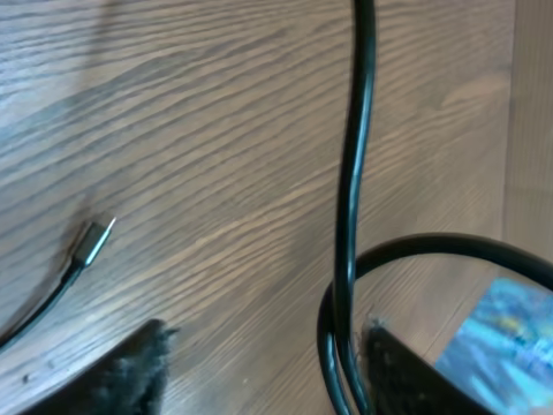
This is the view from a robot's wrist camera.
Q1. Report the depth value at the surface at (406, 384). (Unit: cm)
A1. 6.8

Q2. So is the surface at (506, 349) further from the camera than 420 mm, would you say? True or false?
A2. True.

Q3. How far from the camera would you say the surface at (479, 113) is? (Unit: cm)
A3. 55.6

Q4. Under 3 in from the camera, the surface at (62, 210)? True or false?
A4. False.

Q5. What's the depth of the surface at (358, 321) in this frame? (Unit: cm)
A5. 43.2

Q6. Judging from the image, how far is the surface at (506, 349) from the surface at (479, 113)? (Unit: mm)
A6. 619

